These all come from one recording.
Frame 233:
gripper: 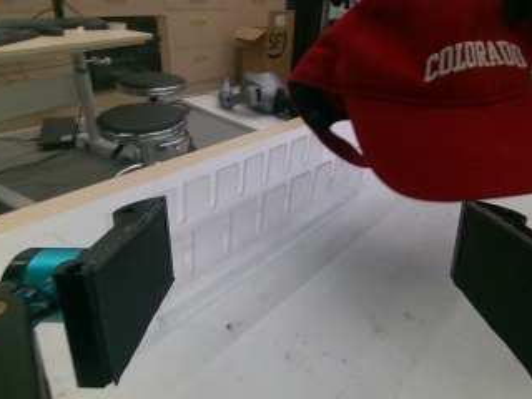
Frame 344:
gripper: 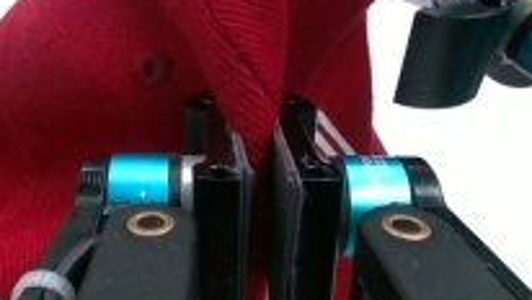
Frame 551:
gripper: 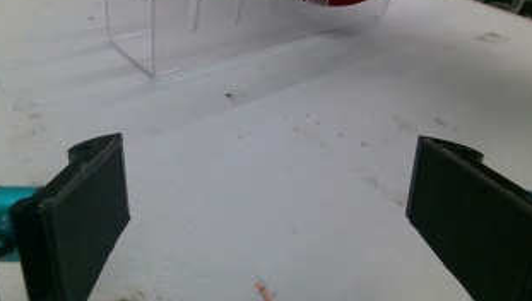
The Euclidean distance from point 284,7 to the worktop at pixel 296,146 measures 14 cm.
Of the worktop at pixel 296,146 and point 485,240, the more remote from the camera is the worktop at pixel 296,146.
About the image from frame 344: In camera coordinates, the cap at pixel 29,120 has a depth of 11 cm.
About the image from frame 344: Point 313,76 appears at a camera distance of 12 cm.
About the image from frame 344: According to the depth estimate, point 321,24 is 11 cm from the camera.
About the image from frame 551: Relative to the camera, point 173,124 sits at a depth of 21 cm.
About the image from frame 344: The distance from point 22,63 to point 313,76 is 6 cm.
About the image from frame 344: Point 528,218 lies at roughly 41 cm from the camera.
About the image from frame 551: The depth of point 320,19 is 34 cm.
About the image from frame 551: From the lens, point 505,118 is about 29 cm away.
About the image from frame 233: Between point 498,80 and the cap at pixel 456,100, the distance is 3 cm.
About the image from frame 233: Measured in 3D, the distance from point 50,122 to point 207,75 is 133 cm.
